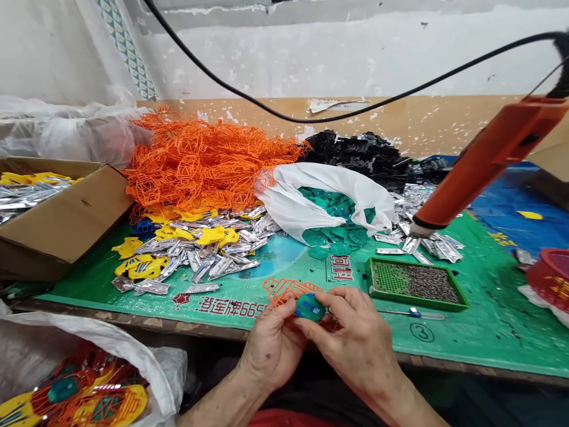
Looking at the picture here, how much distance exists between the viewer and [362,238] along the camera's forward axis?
0.433m

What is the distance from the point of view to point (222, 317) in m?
0.297

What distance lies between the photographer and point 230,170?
1.669ft

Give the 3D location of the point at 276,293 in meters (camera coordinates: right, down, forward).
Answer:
(-0.011, 0.150, 0.263)

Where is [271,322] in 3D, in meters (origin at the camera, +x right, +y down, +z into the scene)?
(-0.016, 0.173, 0.220)

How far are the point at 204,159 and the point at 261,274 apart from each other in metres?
0.474

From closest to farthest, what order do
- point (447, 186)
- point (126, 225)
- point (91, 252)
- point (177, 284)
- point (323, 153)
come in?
point (447, 186) < point (177, 284) < point (91, 252) < point (126, 225) < point (323, 153)

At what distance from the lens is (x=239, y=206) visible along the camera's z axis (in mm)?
510

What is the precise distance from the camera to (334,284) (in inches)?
13.85

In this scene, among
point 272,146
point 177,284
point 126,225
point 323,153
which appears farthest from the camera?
point 323,153

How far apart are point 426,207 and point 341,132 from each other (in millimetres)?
695

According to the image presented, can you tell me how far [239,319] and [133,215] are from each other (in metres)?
0.439

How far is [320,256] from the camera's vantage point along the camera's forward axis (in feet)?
1.352

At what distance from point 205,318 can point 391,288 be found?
1.057ft

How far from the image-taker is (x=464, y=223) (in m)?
0.511

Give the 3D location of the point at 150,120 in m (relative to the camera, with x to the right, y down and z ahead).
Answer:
(-0.386, -0.357, 0.537)

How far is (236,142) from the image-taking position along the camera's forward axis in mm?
608

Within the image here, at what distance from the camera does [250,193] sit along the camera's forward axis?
0.539 meters

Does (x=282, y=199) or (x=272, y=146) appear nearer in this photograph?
(x=282, y=199)

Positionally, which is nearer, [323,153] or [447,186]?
[447,186]

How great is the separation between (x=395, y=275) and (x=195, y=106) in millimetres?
1029

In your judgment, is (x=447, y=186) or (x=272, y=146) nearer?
(x=447, y=186)

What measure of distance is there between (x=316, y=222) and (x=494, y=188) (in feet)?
2.434
